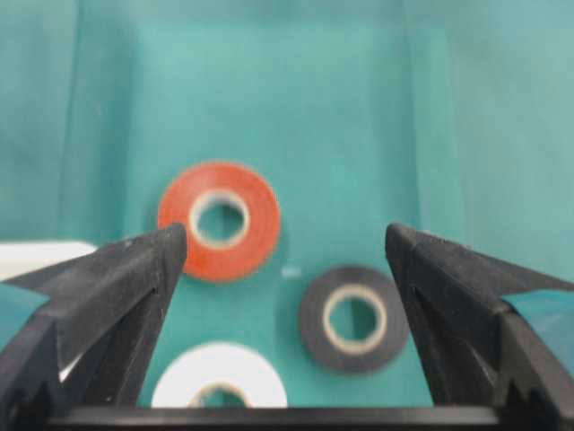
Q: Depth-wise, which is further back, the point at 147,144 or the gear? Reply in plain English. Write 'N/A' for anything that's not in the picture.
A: N/A
Q: Locate the white roll with one point. Write 'N/A' for anything that's not in the picture.
A: 218,385
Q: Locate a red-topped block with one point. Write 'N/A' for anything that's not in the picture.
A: N/A
